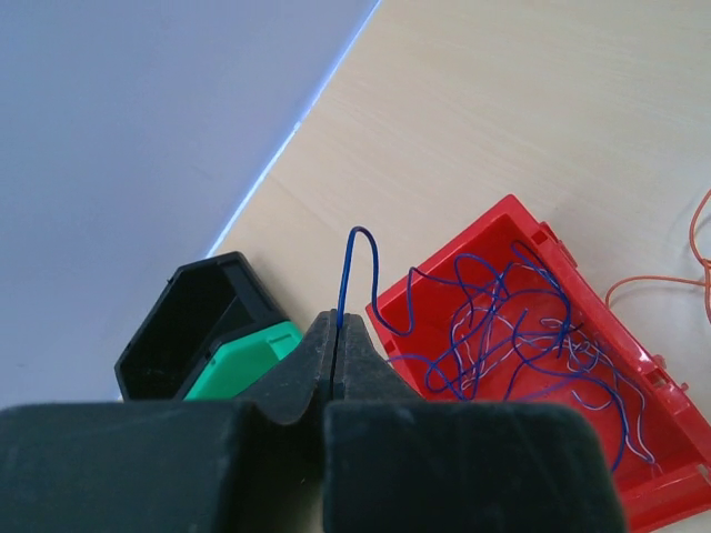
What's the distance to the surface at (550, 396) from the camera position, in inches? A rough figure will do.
About 11 inches.
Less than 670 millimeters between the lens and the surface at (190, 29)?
Yes.
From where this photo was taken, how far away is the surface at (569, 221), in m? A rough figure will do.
About 0.31 meters.
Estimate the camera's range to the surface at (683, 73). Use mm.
About 289 millimeters.
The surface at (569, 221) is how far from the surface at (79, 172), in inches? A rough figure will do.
About 17 inches.
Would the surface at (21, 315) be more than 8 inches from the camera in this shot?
Yes.
